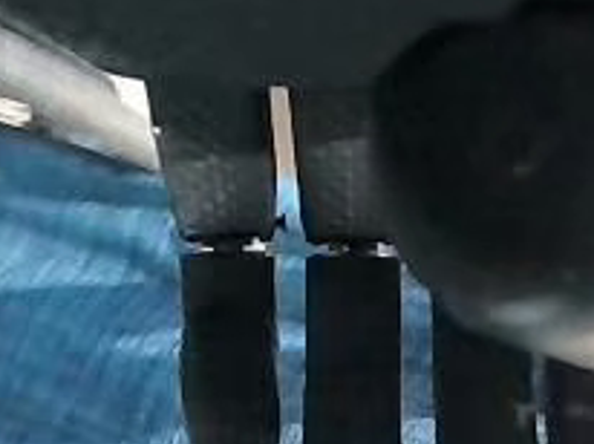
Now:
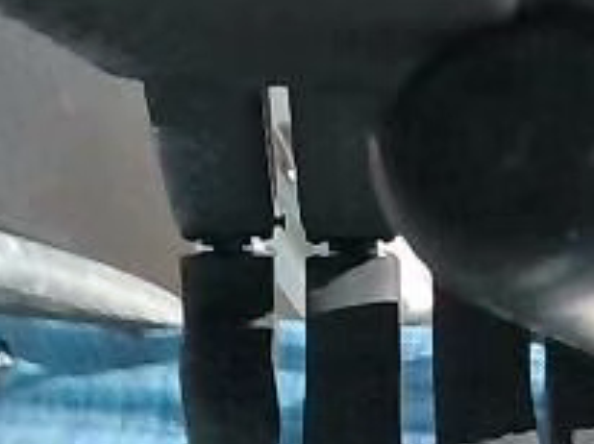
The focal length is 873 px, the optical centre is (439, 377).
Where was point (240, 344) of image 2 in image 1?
moved
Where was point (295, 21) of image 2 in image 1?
on the gripper
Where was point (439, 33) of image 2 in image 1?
on the gripper
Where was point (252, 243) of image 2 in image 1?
on the gripper
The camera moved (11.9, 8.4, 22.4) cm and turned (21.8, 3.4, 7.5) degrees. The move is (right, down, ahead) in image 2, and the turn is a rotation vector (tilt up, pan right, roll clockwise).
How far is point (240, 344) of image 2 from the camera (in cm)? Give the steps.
In image 1: it moved, so can't triangulate
Depth by eye ~ 14.6 cm
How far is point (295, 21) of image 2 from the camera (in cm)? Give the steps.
In image 1: it moves with the camera, so can't triangulate
Depth by eye ~ 6.7 cm
